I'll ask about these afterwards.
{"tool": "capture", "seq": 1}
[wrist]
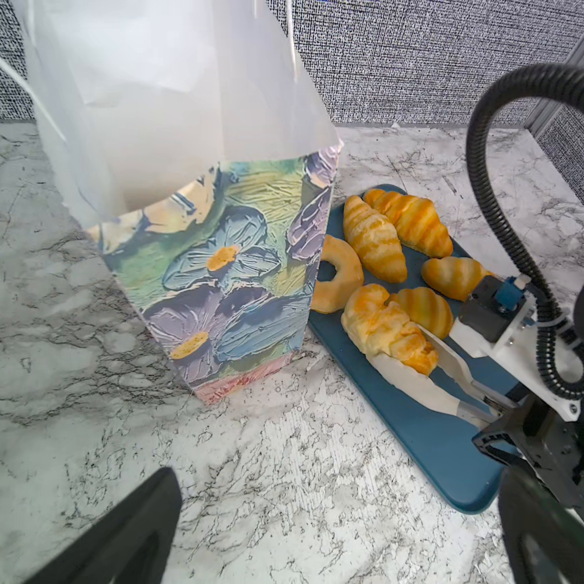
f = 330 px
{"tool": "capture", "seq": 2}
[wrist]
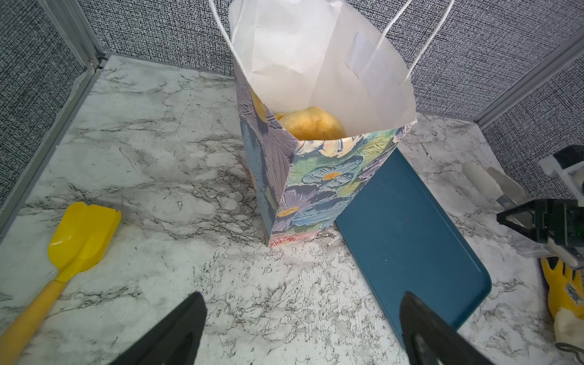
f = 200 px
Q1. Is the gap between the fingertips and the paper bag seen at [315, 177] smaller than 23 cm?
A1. yes

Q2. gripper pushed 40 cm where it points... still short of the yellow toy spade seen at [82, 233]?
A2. no

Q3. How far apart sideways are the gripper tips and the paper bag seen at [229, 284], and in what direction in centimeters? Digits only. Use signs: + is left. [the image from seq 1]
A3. 5.9

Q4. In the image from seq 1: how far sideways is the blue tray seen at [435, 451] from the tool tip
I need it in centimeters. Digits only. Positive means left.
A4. -11.3

